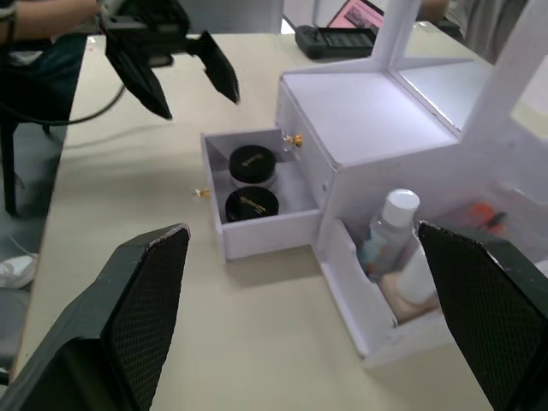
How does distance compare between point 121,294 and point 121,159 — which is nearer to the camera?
point 121,294

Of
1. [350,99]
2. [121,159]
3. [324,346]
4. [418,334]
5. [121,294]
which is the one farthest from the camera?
[121,159]

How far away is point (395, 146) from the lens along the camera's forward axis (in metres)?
0.280

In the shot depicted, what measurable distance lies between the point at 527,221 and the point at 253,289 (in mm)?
255

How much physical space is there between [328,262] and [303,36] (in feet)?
1.764

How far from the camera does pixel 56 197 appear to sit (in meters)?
0.365

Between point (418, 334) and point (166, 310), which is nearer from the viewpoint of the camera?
point (166, 310)

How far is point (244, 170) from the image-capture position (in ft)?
1.170

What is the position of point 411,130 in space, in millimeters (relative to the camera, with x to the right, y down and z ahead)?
(119, -65, 299)

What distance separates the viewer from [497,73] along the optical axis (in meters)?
0.236

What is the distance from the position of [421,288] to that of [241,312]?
15.1cm

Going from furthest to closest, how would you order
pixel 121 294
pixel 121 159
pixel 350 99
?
pixel 121 159
pixel 350 99
pixel 121 294

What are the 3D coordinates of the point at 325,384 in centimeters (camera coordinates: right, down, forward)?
(3.7, 14.0, 26.0)

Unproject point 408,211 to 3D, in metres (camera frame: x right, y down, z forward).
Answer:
(0.093, 0.005, 0.240)

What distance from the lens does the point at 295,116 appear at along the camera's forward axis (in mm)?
326

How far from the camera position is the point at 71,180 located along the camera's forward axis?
15.06 inches

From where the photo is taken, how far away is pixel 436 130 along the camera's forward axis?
301 mm

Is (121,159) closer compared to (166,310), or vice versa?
(166,310)

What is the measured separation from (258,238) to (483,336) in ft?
0.805

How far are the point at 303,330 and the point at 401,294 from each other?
0.093 meters

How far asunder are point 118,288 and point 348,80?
1.157 ft

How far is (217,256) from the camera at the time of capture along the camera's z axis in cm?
33.1

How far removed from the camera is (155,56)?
1.001 ft
